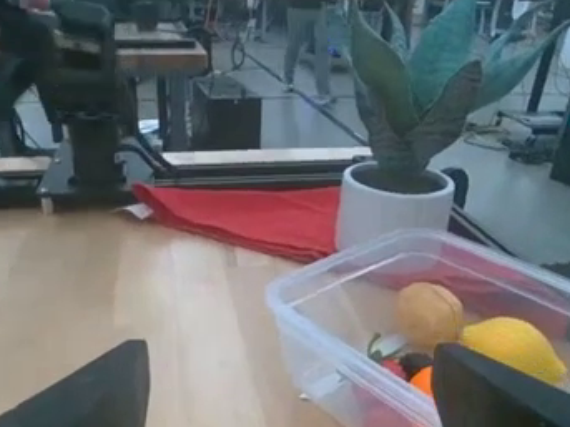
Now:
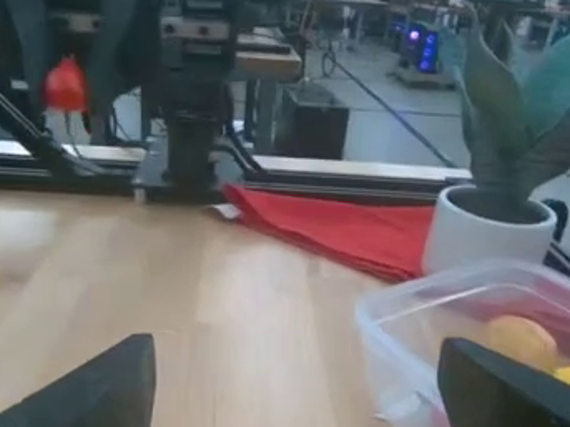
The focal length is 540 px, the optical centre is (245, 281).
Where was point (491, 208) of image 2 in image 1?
[392, 181]
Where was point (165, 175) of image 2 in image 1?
[71, 181]
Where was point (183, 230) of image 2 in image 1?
[96, 235]
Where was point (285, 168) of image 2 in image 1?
[195, 162]
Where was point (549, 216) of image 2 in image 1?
[447, 184]
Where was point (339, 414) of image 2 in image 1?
[265, 400]
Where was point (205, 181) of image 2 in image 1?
[114, 184]
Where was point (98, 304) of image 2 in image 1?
[10, 322]
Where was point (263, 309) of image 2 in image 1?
[183, 306]
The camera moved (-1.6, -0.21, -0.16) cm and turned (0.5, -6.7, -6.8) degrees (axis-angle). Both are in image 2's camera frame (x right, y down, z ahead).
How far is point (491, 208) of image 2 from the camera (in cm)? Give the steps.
In image 1: (392, 181)
Lens distortion: small
With the camera's turn undone = (392, 181) rotated by (-0.5, 6.7, 6.8) degrees = (473, 204)
Disparity in x = 473 − 491 = -18 px
Pixels from centre = 473 − 245 = 228 px
Depth = (focal length × move right − pixels from centre × move ahead) ÷ disparity = (540 × (-1.6) − 228 × (-0.16)) ÷ (-18) = (-864 − (-36.48)) ÷ (-18) = -827.52 ÷ (-18) = 46.0 cm
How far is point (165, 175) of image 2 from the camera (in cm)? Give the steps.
In image 1: (71, 181)
Lens distortion: small
With the camera's turn undone = (71, 181) rotated by (-0.5, 6.7, 6.8) degrees = (151, 173)
Disparity in x = 151 − 165 = -14 px
Pixels from centre = 151 − 245 = -94 px
Depth = (focal length × move right − pixels from centre × move ahead) ÷ disparity = (540 × (-1.6) − (-94) × (-0.16)) ÷ (-14) = (-864 − 15.04) ÷ (-14) = -879.04 ÷ (-14) = 62.8 cm
